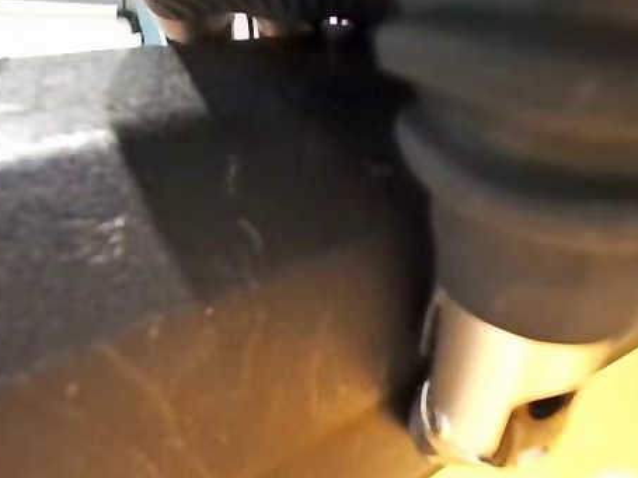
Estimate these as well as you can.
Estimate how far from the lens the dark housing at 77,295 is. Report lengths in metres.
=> 0.057m
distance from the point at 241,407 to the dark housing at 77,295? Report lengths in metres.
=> 0.031m
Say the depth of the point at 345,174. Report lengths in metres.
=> 0.069m
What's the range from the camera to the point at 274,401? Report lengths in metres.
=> 0.072m
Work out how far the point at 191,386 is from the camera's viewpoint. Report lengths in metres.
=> 0.065m
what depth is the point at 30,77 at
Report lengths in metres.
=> 0.065m
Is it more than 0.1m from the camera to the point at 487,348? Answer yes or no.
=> no
